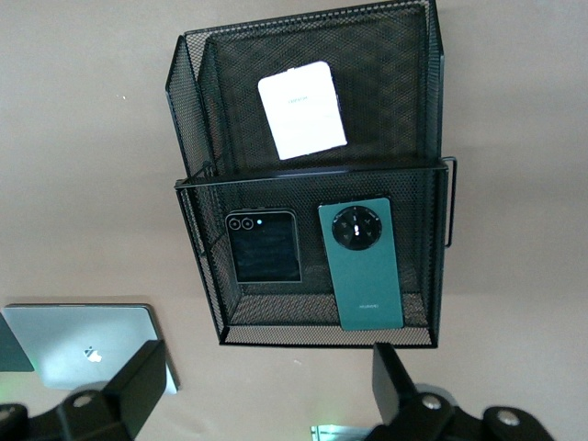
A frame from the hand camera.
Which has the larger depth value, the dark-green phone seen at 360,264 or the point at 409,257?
The point at 409,257
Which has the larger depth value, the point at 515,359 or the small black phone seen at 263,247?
The point at 515,359
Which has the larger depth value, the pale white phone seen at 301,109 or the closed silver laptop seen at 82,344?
The closed silver laptop
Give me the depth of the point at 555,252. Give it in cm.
About 46.4 centimeters
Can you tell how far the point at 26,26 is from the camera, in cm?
About 44.3 centimeters
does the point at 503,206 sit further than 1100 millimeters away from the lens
No
